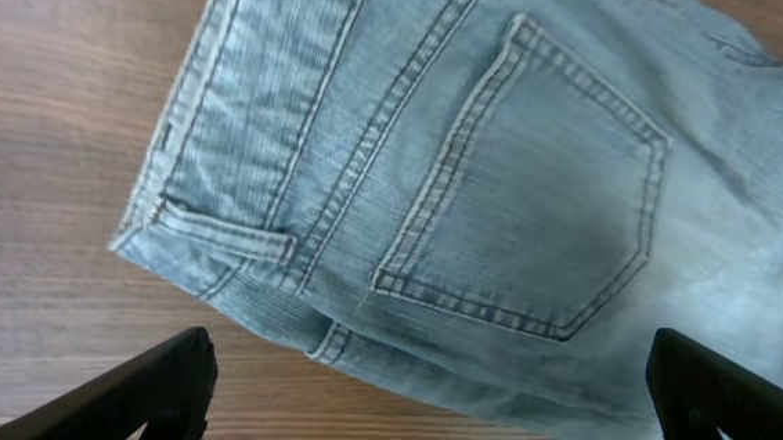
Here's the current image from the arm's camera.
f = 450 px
### Ignoring horizontal offset, is the stitched back pocket at pixel column 522, row 244 down or up from the denim shorts at pixel column 497, row 168 in the frame?
down

### Should the gripper move right or left so that it ends up closer to the stitched back pocket at pixel column 522, row 244?
right

### Would a rightward motion of the gripper carry it away from the denim shorts at pixel column 497, row 168?
no

### Does a 60mm forward stroke of the gripper leave the fingertips short of the denim shorts at pixel column 497, row 168?
yes

